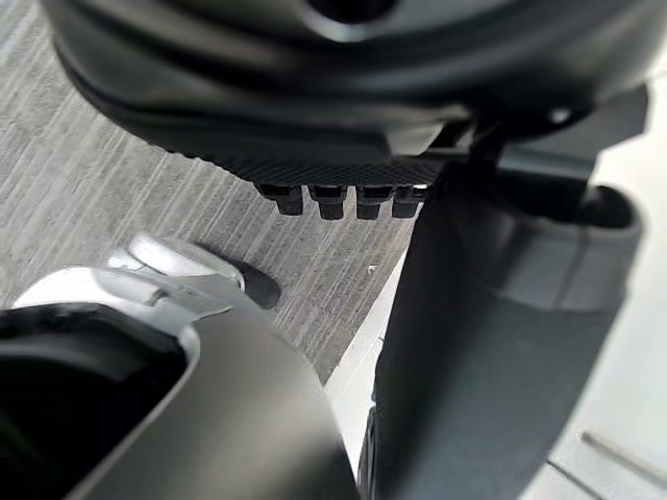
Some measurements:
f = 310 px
[request] From the camera, how far is the spot at column 200, row 315?
[reply] about 9.3 cm
[request] Checking: how far is the spot at column 200, row 315 from the spot at column 263, row 391?
[reply] about 3.2 cm
[request] need distance the spot at column 26, row 255 to the spot at column 245, row 252
[reply] about 32.9 cm
[request] the depth at the spot at column 47, row 219?
[reply] about 48.7 cm
[request] Estimate how far the spot at column 122, row 296 lies from the spot at column 47, row 219 in the physical scene.
[reply] about 56.0 cm
[request] The spot at column 26, row 255 — depth?
[reply] about 48.2 cm
[request] Check the photo: how much farther is the spot at column 245, row 252 than the spot at column 263, row 391?
[reply] about 49.6 cm
[request] Could you estimate how far the spot at column 450, row 67 is from the camera?
[reply] about 4.3 cm
